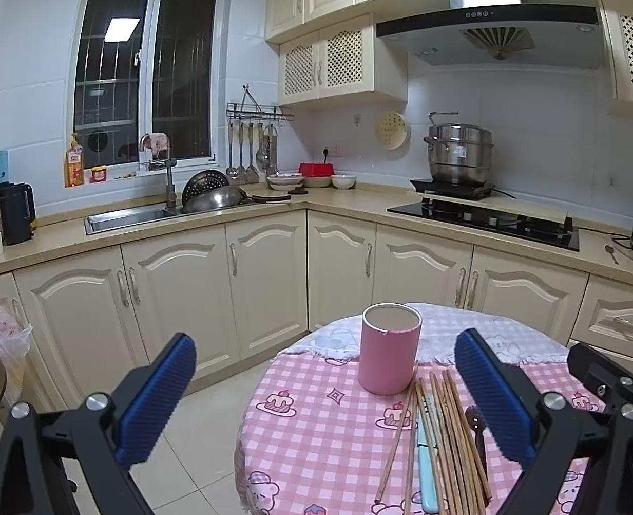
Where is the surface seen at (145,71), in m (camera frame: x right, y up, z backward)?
(-0.935, 0.990, -1.307)

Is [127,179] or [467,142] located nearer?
[467,142]

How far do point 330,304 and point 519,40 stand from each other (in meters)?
1.48

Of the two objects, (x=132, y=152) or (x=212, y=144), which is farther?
(x=212, y=144)

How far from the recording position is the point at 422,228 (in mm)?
1064

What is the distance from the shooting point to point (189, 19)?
135.1 centimetres

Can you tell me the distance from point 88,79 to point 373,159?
1.71 metres

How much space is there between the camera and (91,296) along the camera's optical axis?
0.88 metres

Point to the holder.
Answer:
(390, 348)

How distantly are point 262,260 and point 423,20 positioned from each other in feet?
3.94

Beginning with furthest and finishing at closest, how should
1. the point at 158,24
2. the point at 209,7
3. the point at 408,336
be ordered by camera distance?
the point at 209,7, the point at 158,24, the point at 408,336

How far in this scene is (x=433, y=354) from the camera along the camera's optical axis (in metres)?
0.49

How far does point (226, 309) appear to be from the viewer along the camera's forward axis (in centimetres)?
130.7

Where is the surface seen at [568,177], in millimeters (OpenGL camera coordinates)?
(1116, 345, -1042)

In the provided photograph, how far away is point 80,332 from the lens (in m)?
0.87

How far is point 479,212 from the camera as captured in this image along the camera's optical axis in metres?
1.01

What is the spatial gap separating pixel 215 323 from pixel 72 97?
4.402ft

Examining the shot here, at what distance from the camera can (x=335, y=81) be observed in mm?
1491
